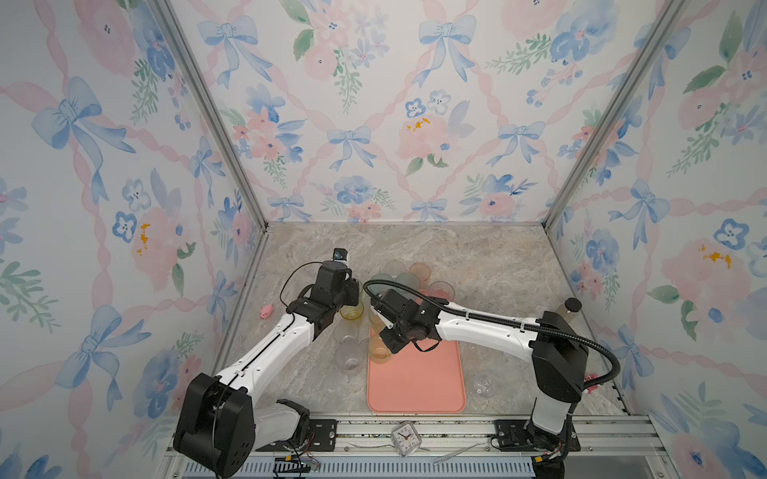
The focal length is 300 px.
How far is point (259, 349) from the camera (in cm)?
49.1
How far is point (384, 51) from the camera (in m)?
0.814
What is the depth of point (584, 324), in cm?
99.3
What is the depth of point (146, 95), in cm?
67.3
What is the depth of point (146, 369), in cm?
65.9
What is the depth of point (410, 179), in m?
1.129
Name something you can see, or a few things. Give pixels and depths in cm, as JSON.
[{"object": "orange textured cup", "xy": [420, 270], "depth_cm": 103.7}, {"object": "clear glass cup", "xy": [349, 357], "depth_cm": 88.6}, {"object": "small clear glass", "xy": [484, 386], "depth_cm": 82.2}, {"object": "jar with black lid", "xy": [573, 304], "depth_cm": 89.8}, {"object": "clear plastic stick", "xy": [477, 444], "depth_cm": 74.7}, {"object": "small white clock", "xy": [406, 436], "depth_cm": 73.6}]
